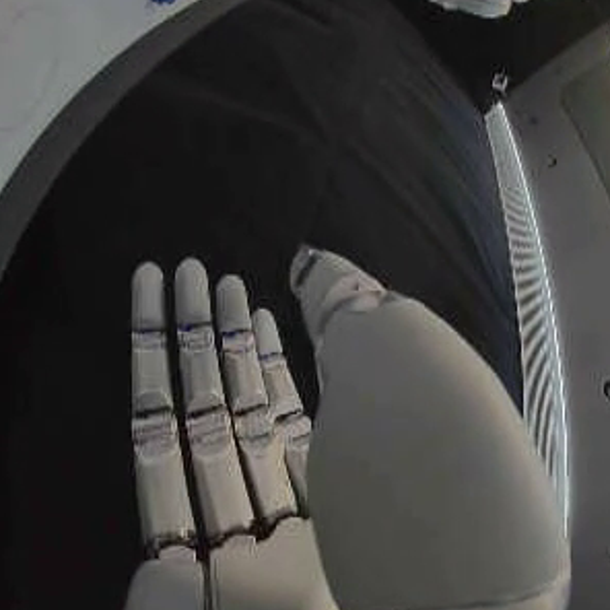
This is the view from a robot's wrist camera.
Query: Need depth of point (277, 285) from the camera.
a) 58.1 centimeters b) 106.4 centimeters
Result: a)
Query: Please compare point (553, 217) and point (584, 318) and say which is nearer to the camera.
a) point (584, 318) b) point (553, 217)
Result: a)
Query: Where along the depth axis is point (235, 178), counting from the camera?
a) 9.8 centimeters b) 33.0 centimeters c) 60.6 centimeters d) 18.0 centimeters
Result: c)
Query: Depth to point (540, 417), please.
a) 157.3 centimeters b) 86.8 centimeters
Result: b)
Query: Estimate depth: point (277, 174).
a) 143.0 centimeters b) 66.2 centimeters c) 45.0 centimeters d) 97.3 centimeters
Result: b)
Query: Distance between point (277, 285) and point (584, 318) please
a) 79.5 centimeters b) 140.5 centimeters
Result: b)
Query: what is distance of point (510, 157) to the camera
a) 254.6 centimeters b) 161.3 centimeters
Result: b)
